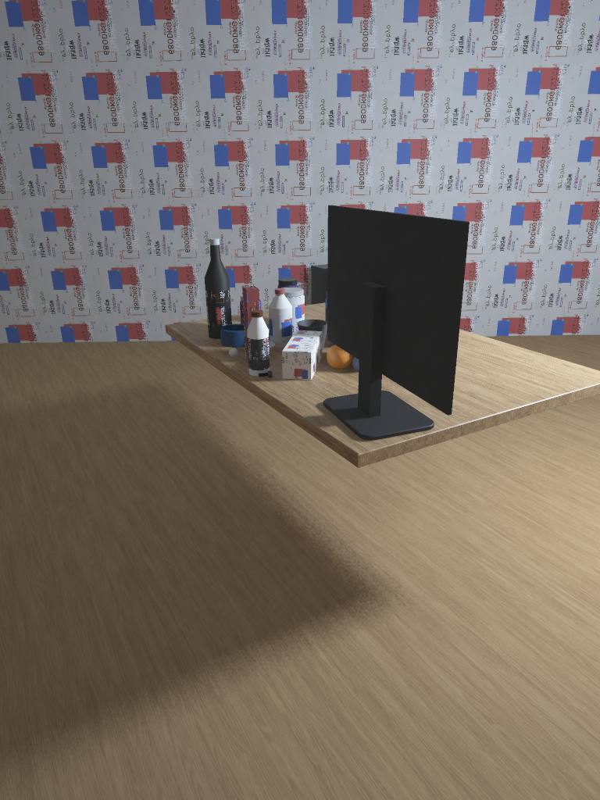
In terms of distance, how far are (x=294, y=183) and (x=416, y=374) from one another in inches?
120.55

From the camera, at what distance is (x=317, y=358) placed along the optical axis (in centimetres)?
153.7

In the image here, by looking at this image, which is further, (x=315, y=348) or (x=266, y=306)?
(x=266, y=306)

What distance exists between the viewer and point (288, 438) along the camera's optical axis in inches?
103.27

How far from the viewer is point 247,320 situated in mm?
1548

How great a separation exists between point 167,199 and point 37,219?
0.88 m

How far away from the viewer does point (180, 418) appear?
2.85 m

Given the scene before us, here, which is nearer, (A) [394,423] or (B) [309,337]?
(A) [394,423]

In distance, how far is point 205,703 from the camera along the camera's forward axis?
1.32 meters

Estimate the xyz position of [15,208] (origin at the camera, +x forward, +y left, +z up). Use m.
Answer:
(3.814, 1.887, 1.265)

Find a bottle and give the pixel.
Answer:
[280,319]

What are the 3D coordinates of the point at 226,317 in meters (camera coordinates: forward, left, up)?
(1.790, 0.230, 0.256)

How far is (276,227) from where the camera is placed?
387.7 cm

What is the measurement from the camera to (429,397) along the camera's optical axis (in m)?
1.02

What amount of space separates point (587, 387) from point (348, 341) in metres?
0.59

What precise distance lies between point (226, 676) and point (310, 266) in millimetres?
3044

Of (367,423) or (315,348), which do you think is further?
(315,348)

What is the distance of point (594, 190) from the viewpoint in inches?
150.04
